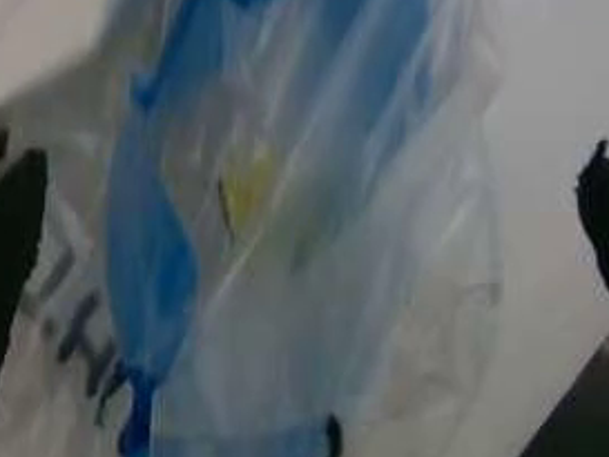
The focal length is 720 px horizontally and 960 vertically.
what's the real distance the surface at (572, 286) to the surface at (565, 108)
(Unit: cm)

16.3 centimeters

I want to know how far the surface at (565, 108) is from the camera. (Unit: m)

0.521 meters

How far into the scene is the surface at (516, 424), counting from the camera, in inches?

28.6 inches

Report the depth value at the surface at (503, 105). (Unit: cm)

49.1 centimeters

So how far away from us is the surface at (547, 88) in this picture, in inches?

19.8 inches

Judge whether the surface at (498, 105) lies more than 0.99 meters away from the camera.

no

